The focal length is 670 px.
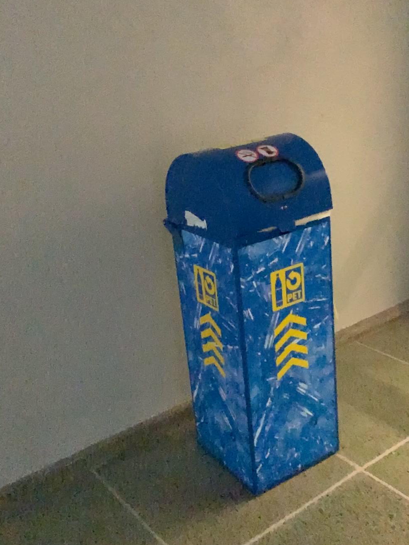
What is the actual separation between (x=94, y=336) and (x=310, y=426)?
79 cm

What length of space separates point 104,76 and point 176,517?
1.40 m

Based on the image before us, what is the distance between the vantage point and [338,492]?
2122 millimetres

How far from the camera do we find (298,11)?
2460mm

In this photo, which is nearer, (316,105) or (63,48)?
(63,48)

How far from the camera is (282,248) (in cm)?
194

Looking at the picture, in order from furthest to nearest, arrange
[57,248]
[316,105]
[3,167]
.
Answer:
[316,105], [57,248], [3,167]

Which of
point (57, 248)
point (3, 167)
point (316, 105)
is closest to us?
point (3, 167)

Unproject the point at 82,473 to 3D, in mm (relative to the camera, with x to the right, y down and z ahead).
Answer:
(-419, 692, 2330)

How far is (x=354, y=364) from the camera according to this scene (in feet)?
9.37

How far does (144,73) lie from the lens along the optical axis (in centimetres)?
217

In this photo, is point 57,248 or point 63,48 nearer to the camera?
point 63,48

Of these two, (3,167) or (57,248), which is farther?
(57,248)

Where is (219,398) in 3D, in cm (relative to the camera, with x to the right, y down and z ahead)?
(5, 41, 216)

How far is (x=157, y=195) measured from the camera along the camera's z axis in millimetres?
2305

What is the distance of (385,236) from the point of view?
3074 mm

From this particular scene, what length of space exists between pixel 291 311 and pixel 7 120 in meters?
1.01

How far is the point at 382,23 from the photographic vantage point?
274 centimetres

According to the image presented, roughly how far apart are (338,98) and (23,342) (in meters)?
1.56

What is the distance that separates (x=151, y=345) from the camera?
2439mm

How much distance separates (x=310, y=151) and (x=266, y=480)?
1066 mm

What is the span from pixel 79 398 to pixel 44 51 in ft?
3.75

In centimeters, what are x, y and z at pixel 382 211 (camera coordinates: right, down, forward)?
(82, -28, 302)
